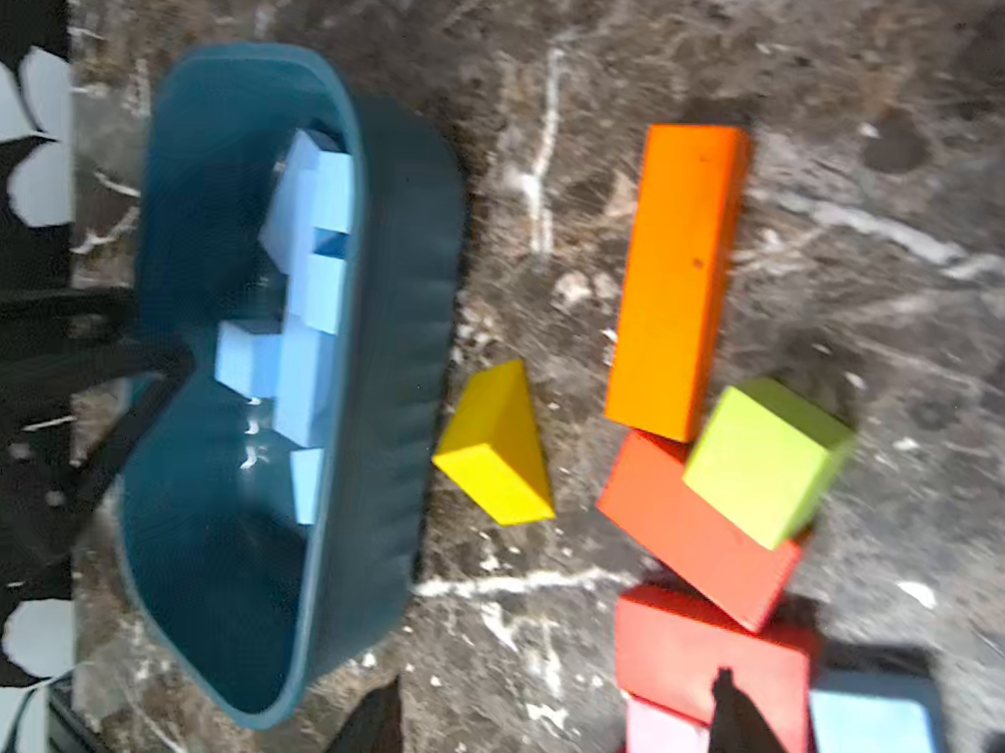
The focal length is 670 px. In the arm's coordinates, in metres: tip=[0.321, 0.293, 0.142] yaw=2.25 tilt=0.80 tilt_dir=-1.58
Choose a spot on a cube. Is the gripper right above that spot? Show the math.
Cube: at (772, 448)
Where the gripper would land: (820, 529)
Error right in the image ≈ -0.005 m
Error up in the image ≈ 0.023 m
Image right, in the arm's axes = (cos(yaw), sin(yaw)) = (cos(2.25), sin(2.25)) = (-0.628, 0.778)
Image up, in the arm's axes = (-sin(yaw), cos(yaw)) = (-0.778, -0.628)
Move = error right × image right + error up × image up = -0.005 × (-0.628, 0.778) + 0.023 × (-0.778, -0.628) = (-0.015, -0.018) m
Target = tip + move = (0.321, 0.293) + (-0.015, -0.018) = (0.306, 0.275) m
Length of the move = √((-0.015)² + (-0.018)²) = 0.023 m
Lined up (within 0.02 m)? 0.023 ≥ 0.02, so no
